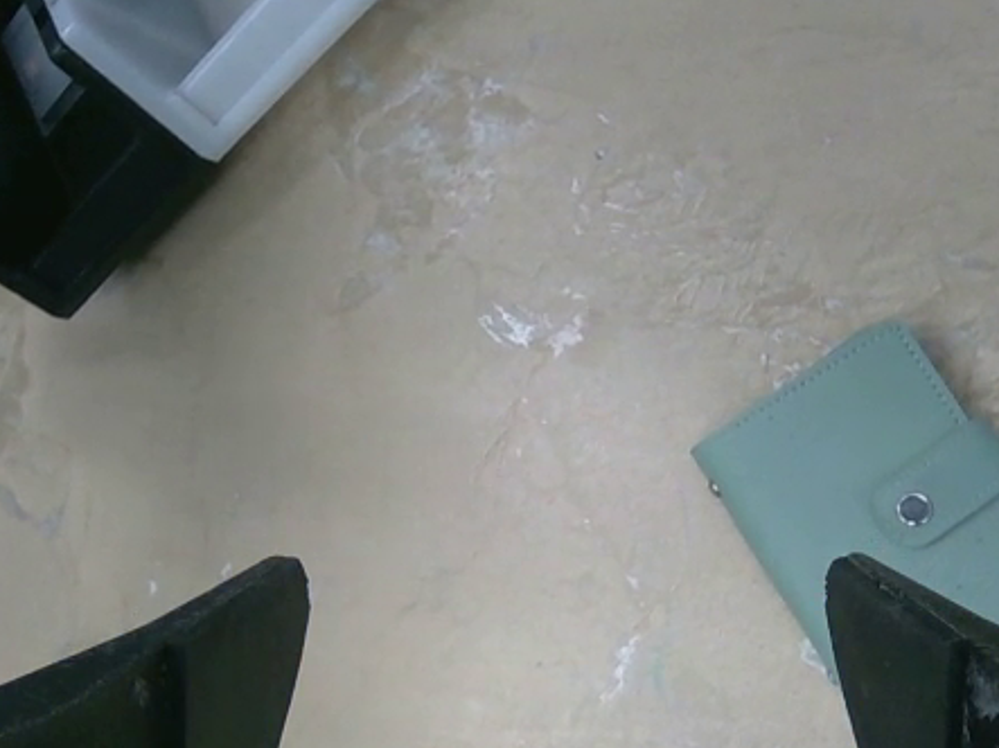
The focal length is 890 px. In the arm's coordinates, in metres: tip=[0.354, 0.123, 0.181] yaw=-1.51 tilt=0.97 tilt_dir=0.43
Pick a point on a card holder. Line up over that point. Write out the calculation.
Card holder: at (860, 456)
Where the gripper would land: (787, 519)
Gap right in the image ≈ 0.023 m
Gap up in the image ≈ 0.020 m
Image right, in the arm's axes = (cos(yaw), sin(yaw)) = (cos(-1.51), sin(-1.51)) = (0.061, -0.998)
Image up, in the arm's axes = (-sin(yaw), cos(yaw)) = (0.998, 0.061)
Move = gap right · image right + gap up · image up = 0.023 · (0.061, -0.998) + 0.020 · (0.998, 0.061) = (0.021, -0.022) m
New position = tip + move = (0.354, 0.123) + (0.021, -0.022) = (0.375, 0.101) m
Distance to move = √(0.021² + (-0.022)²) = 0.030 m
Lined up to begin with (within 0.02 m)? 0.030 ≥ 0.02, so no
